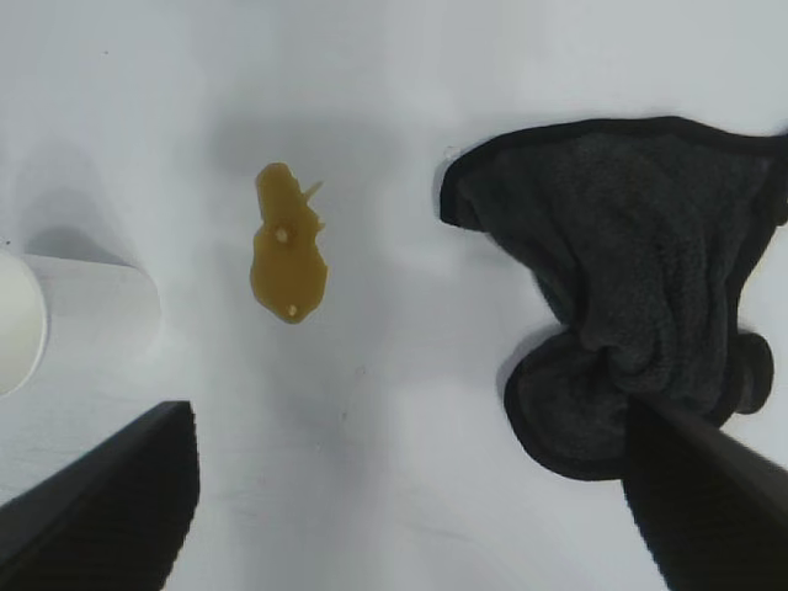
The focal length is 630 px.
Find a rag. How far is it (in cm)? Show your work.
Location: (640, 272)
Edges: (613, 120), (613, 479)
Size in the image = 479 - 120 = 359 px
Physical size ≈ 14.6 cm
Depth = focal length × physical size / size in the image = 630 × 14.6 / 359 = 25.6 cm
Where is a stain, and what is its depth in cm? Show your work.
Location: (286, 253)
Edges: (286, 321), (295, 179)
Size in the image = √((295 - 286)² + (321 - 179)²) = 142 px
Physical size ≈ 7.1 cm
Depth = focal length × physical size / size in the image = 630 × 7.1 / 142 = 31.5 cm
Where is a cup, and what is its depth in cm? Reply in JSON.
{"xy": [74, 314], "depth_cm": 28.3}
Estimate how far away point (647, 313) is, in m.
0.248
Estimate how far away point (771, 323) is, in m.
0.244
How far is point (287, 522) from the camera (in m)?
0.306
